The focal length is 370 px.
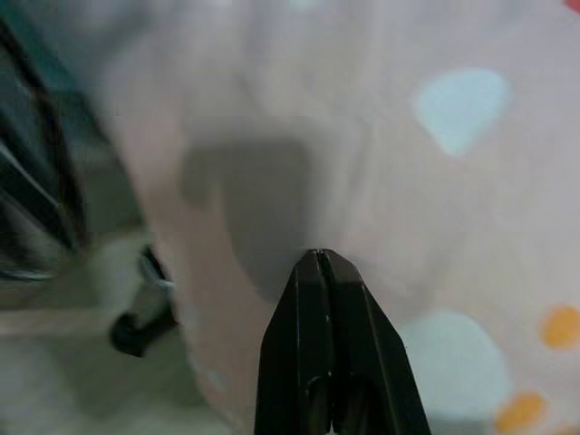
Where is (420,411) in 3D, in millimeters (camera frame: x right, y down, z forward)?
(22, 33, 62)

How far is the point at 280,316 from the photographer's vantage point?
0.077m

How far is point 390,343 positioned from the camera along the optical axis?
7.2 cm

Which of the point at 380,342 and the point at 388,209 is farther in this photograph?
the point at 388,209

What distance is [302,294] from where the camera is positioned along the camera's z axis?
79 mm

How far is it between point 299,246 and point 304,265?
0.016 metres

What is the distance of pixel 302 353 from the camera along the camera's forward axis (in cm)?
6.8

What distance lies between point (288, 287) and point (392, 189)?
4.5cm

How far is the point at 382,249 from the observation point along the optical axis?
0.355 feet

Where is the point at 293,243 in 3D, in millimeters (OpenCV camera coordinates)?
(1, 9, 108)

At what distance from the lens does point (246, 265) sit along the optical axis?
4.44 inches

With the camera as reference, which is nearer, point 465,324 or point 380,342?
point 380,342

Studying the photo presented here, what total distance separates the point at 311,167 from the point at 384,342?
5.4cm

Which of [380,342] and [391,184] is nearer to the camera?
[380,342]

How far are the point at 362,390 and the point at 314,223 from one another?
51 millimetres

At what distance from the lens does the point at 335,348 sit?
0.071 m

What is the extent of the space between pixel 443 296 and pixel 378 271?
0.067 feet

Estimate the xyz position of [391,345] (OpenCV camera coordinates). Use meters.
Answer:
(0.020, 0.026, 0.072)

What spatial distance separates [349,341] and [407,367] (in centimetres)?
1.2

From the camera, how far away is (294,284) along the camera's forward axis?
0.083 metres

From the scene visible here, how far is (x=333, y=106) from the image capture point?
0.107 metres
